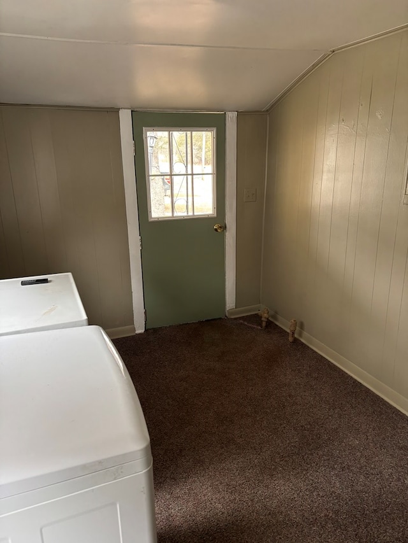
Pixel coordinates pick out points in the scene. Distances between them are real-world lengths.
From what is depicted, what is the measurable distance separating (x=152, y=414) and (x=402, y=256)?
1.71 m

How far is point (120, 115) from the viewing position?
9.41ft

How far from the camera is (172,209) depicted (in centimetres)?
318

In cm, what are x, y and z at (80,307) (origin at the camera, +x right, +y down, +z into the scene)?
(-54, 15, 163)

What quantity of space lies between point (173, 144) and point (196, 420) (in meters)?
2.10

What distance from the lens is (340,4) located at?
175cm

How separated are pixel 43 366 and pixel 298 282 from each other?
2.36 metres

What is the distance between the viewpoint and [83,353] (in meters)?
1.20

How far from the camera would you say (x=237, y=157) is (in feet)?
10.7

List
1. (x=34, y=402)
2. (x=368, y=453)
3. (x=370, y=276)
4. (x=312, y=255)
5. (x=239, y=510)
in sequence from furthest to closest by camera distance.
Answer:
(x=312, y=255) → (x=370, y=276) → (x=368, y=453) → (x=239, y=510) → (x=34, y=402)

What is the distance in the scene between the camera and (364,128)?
7.48ft

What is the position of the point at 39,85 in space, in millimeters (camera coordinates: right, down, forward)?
(-1060, -1197, 2418)

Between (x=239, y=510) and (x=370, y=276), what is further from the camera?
(x=370, y=276)

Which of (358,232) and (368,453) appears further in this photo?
(358,232)

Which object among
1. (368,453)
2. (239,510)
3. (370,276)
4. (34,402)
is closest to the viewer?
(34,402)

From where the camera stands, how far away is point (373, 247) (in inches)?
91.4

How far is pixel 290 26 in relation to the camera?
6.47ft

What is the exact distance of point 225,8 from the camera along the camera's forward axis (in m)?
1.74

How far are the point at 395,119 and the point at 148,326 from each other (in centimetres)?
241

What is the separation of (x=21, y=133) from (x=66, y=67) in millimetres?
650

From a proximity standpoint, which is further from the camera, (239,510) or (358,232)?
(358,232)

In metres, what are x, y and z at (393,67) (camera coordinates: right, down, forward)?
(1.03, -1.12, 2.05)

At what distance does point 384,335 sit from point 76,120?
2591 millimetres
